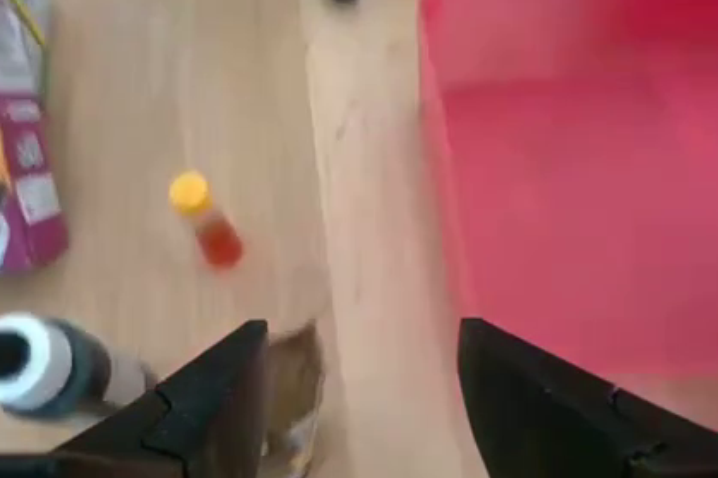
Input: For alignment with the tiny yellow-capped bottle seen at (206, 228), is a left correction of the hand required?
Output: yes
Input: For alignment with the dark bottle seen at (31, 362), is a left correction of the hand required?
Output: yes
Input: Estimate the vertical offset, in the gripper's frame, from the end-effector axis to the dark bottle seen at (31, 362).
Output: 0.036 metres down
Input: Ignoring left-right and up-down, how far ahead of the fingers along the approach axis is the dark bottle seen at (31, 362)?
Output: 0.048 metres
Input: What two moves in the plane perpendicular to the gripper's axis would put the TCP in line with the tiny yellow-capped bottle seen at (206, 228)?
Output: 0.055 metres left; 0.022 metres down
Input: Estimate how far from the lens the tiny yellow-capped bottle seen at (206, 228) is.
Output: 0.241 metres
